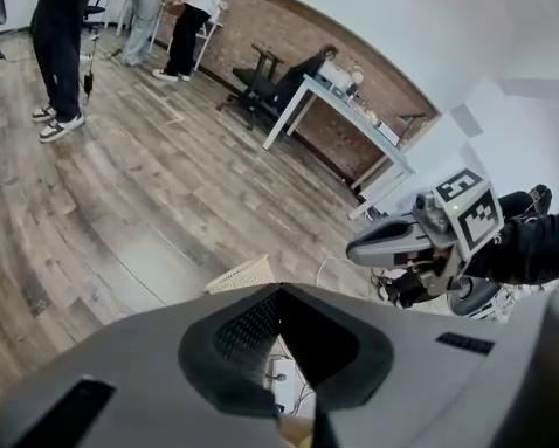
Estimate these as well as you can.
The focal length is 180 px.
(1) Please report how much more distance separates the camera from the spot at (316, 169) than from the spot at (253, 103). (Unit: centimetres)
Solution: 38 centimeters
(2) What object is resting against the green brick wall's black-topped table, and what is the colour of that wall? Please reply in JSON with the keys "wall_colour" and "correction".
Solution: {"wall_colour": "reddish-brown", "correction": "The brick wall is reddish-brown rather than green, and the table beside it has a light top rather than a black one."}
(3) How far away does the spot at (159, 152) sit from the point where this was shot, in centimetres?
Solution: 87 centimeters
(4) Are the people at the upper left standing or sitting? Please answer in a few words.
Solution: They are standing.
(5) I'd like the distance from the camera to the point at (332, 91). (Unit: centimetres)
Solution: 110 centimeters
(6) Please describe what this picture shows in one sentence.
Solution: The picture is a tilted wide-angle view of a room with wood-look flooring, in which a dark-tipped gripper fills the foreground, another gripper device bearing black-and-white square markers appears at the right, and people, a desk and an office chair are visible in the background.
